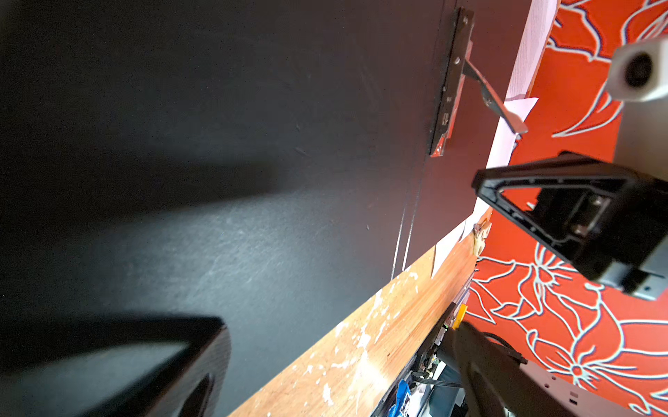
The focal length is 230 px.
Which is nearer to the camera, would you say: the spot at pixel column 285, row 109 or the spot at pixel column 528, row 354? The spot at pixel column 285, row 109.
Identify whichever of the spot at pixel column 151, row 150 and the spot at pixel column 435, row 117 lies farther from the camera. The spot at pixel column 435, row 117.
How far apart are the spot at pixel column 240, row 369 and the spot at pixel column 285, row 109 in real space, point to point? 11.1 cm.
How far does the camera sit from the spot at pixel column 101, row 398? 7.1 cm.
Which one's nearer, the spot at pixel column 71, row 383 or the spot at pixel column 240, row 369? The spot at pixel column 71, row 383.
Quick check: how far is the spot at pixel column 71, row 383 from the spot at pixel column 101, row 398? 1.1 cm.
